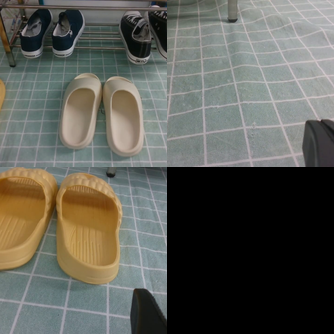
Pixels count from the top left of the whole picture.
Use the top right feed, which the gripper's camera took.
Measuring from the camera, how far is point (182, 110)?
0.281m

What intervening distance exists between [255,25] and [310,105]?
236 mm

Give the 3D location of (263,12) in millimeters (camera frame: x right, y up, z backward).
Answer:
(31, 169, -504)

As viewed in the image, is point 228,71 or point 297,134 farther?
point 228,71

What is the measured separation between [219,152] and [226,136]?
2.2cm

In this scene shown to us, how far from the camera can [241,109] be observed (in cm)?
28.6

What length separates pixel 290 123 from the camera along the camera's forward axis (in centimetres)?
27.4

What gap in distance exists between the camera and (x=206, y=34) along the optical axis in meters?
0.430

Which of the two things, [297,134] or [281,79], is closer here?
[297,134]

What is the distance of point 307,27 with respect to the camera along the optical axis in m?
0.454

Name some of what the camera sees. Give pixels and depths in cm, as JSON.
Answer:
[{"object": "rack leg", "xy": [232, 10], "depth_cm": 45.8}]

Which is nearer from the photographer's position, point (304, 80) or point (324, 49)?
point (304, 80)

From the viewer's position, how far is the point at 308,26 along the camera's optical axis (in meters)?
0.459

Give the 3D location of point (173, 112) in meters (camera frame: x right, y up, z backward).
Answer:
(-0.105, -0.039, -0.279)

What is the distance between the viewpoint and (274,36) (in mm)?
429

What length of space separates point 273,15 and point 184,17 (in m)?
0.204

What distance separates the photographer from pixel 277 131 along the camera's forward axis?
0.264 m

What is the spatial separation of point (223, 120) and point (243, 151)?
50 millimetres
